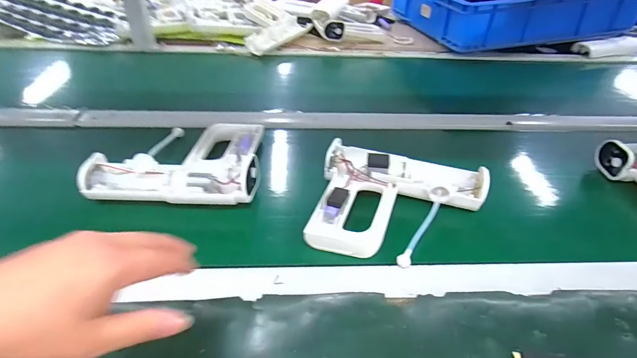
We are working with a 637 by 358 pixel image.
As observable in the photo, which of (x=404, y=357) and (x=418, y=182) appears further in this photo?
(x=418, y=182)

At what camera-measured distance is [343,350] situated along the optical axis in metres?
0.326

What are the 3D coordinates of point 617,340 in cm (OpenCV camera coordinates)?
(28.8, 15.6, 35.0)

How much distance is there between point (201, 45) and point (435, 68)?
0.615 m

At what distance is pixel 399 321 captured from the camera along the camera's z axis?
354 mm

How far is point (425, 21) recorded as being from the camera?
3.409 ft

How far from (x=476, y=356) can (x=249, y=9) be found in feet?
3.207

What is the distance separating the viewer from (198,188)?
1.528ft

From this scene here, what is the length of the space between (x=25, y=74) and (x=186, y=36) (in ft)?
2.128

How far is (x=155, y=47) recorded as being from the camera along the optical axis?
2.949 ft

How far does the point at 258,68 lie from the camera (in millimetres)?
936

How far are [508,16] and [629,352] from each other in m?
0.814

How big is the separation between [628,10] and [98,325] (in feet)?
4.400

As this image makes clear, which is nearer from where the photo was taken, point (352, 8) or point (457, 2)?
point (457, 2)

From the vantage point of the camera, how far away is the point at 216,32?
959 mm

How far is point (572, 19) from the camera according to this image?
96.4 cm

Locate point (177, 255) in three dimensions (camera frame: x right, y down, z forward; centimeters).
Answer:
(-9.4, 5.1, 24.2)

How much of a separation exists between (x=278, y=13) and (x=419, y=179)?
2.372ft

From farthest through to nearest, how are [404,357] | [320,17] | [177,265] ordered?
[320,17], [404,357], [177,265]

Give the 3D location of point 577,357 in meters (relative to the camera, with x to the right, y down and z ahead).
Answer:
(0.240, 0.165, 0.336)

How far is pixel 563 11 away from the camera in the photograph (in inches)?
37.04

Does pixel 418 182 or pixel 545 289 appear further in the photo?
pixel 418 182

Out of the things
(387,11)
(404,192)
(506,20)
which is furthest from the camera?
(387,11)
